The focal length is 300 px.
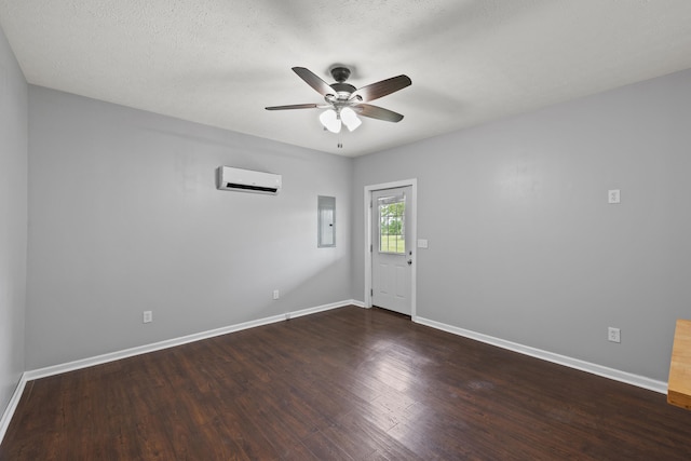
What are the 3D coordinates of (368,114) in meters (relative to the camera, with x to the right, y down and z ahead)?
(0.20, -0.98, 2.53)

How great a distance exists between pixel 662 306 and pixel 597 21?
2.29m

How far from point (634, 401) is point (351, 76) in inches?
134

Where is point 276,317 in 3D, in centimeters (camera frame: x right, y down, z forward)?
(-99, 127, 430)

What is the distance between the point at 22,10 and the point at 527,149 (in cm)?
419

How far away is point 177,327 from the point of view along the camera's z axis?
11.3 ft

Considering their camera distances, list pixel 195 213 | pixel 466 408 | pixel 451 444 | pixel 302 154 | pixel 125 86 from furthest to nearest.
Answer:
pixel 302 154 → pixel 195 213 → pixel 125 86 → pixel 466 408 → pixel 451 444

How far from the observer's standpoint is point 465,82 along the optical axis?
102 inches

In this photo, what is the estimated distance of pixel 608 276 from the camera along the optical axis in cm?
272

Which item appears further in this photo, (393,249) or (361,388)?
(393,249)

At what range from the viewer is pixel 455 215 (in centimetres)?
386

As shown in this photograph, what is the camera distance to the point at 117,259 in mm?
3055

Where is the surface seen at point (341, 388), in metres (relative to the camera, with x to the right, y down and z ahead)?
(-0.03, 1.33, 2.51)

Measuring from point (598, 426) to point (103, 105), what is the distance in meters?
4.98

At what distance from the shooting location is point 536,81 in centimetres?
256

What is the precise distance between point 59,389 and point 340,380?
2346mm

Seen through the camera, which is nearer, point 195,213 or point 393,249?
point 195,213

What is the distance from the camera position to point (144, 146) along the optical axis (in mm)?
3217

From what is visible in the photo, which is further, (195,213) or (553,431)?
(195,213)

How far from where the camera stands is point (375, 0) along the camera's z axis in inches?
65.8

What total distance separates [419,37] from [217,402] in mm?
3042

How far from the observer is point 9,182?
2080 mm

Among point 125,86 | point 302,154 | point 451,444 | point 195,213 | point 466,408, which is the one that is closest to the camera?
point 451,444
